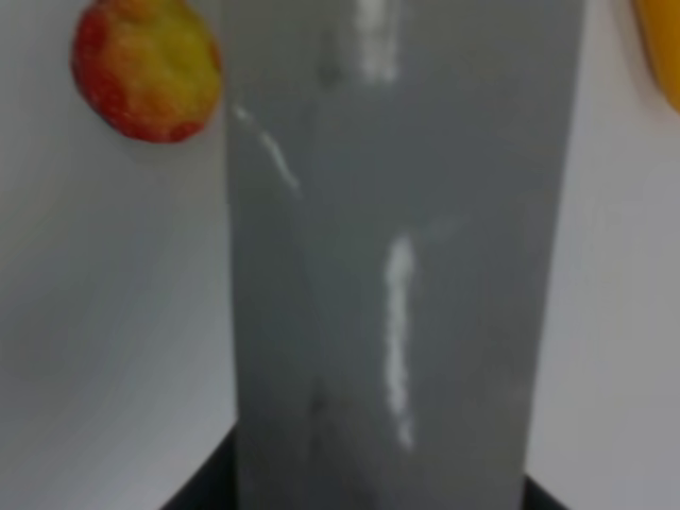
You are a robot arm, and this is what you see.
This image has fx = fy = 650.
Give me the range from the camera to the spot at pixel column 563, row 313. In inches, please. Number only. 15.0
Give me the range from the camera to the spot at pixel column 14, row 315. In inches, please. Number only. 12.0
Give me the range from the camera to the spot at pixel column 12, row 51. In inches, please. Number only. 11.5
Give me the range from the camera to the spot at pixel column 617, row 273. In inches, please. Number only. 15.0
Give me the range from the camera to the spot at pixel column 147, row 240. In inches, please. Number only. 12.0
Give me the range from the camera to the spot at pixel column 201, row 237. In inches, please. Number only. 12.2
